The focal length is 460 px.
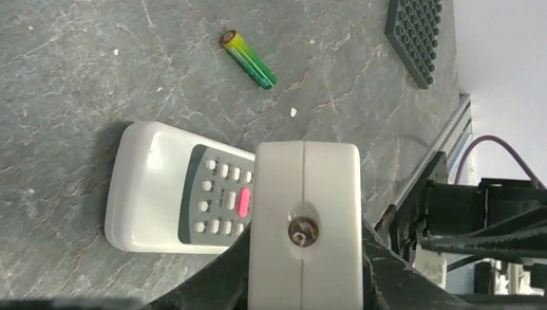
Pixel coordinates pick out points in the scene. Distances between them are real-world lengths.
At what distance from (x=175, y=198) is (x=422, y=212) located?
37.5cm

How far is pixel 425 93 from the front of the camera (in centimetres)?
54.7

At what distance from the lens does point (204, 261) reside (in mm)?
240

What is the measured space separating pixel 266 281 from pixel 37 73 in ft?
0.43

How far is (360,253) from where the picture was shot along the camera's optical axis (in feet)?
0.26

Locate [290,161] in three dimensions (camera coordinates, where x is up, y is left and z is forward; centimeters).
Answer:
(-0.1, -0.3, 8.4)

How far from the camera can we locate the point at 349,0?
14.31 inches

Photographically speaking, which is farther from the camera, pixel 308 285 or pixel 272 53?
pixel 272 53

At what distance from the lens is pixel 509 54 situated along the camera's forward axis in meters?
0.69

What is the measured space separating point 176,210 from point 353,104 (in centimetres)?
22.0

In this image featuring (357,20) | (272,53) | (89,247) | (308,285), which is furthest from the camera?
(357,20)

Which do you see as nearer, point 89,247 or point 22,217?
point 22,217

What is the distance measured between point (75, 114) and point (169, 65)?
5.2 centimetres

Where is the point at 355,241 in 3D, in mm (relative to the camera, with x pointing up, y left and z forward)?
(-15, -14, 79)

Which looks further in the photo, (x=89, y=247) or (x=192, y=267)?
(x=192, y=267)

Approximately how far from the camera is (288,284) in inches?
3.02

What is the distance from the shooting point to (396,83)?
461 mm

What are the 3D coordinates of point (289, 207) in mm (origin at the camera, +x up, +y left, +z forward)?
(-9, -3, 81)

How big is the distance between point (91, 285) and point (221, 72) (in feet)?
0.39

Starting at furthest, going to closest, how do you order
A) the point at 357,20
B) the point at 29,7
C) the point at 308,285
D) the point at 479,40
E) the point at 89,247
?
1. the point at 479,40
2. the point at 357,20
3. the point at 89,247
4. the point at 29,7
5. the point at 308,285

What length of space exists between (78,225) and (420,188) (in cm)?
41.9

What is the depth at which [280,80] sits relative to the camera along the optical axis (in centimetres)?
28.9

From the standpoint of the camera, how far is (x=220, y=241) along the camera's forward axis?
224mm
